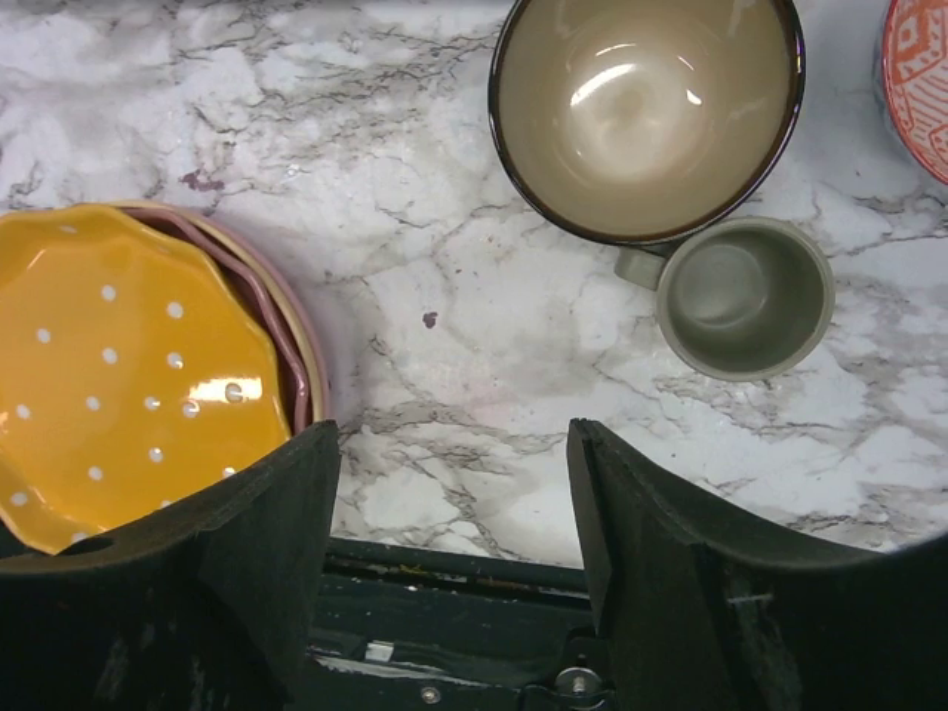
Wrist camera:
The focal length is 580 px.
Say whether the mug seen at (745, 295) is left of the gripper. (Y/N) N
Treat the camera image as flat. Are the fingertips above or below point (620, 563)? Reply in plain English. The fingertips appear above point (620, 563) in the camera image.
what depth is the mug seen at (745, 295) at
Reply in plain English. Somewhere near 27.4 centimeters.
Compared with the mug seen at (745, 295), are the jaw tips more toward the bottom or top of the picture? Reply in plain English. The jaw tips are closer to the bottom edge than the mug seen at (745, 295).
